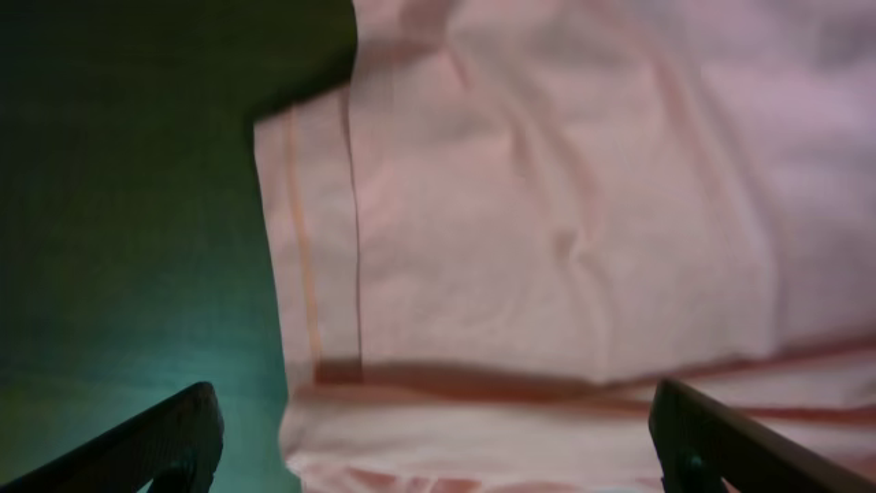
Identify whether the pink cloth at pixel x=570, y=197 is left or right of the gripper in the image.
right
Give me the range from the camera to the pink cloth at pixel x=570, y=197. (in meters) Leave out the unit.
0.207
